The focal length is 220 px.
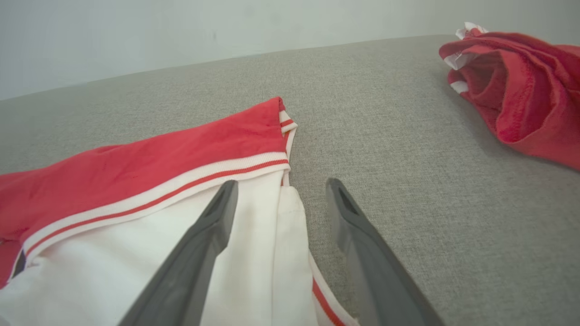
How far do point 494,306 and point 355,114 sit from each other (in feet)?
0.509

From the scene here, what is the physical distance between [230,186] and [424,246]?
10.7cm

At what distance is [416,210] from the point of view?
0.131 m

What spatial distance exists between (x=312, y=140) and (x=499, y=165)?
130mm

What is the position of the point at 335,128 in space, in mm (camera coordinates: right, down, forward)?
(37, -43, 183)

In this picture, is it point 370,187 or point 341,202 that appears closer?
point 341,202

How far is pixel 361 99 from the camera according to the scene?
20.8cm

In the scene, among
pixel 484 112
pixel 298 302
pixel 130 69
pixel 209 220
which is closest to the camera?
pixel 209 220

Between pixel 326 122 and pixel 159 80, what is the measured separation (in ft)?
0.833

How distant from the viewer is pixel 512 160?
0.486ft

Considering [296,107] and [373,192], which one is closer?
[373,192]

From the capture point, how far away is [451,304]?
0.336 ft

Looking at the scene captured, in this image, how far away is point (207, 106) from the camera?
0.227 meters

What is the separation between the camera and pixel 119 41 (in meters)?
0.476

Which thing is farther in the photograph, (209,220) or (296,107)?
(296,107)

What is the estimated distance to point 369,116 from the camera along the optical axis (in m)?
0.190

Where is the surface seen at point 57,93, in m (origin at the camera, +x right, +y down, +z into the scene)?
(-0.348, -0.128, 0.314)

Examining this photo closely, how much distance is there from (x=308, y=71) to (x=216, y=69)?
13.4cm

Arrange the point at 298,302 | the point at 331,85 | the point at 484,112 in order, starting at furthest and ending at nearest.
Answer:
1. the point at 331,85
2. the point at 484,112
3. the point at 298,302

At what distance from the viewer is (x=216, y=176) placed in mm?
147

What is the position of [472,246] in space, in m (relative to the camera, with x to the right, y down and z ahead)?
(0.098, 0.036, 0.117)

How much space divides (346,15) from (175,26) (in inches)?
14.24

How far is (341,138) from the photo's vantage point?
17.5cm
